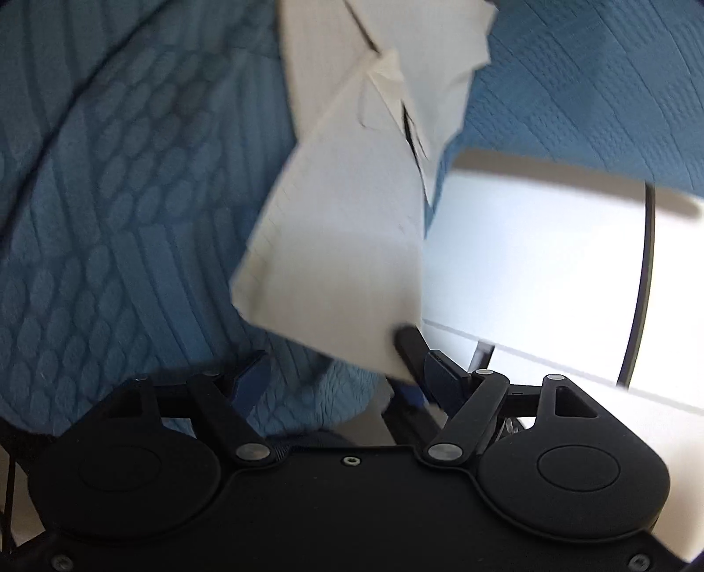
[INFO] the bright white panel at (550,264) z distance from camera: 42.4 centimeters
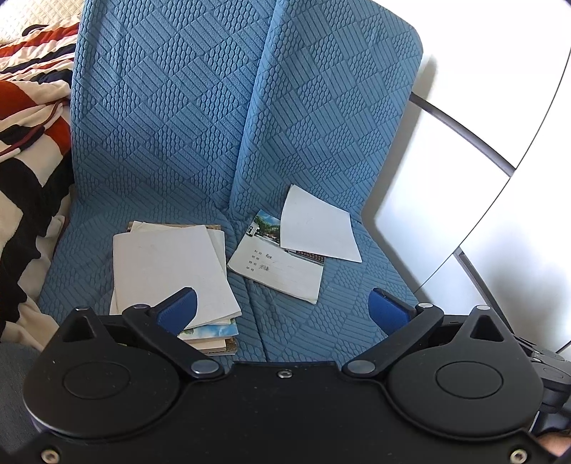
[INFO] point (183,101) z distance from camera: 42.1 centimeters
